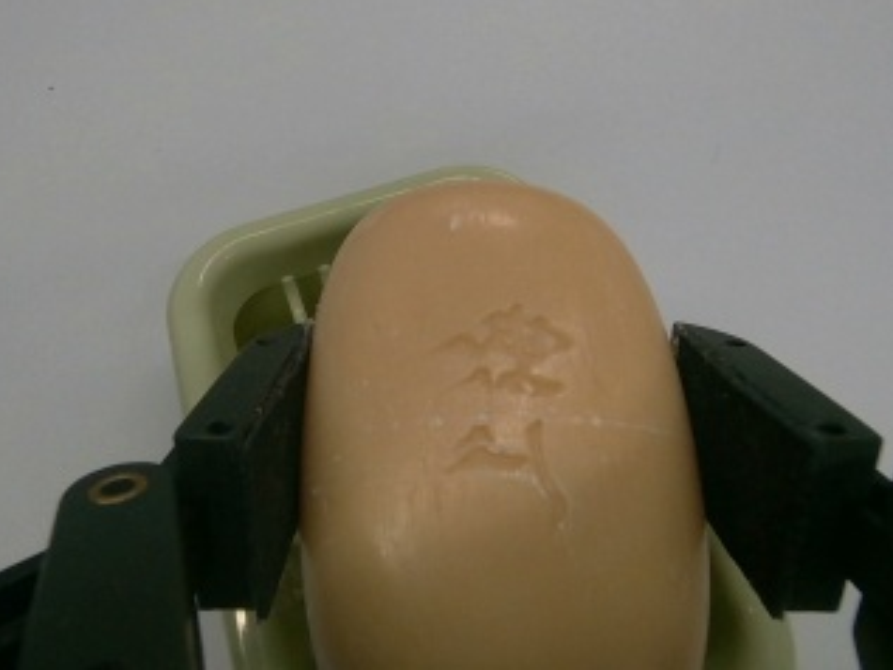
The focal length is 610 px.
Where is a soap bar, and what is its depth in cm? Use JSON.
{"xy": [505, 522], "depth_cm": 7.1}
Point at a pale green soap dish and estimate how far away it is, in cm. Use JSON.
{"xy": [252, 277], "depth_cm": 13.7}
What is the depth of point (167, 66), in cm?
20.7
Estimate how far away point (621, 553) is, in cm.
7.2
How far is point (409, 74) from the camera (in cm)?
20.3
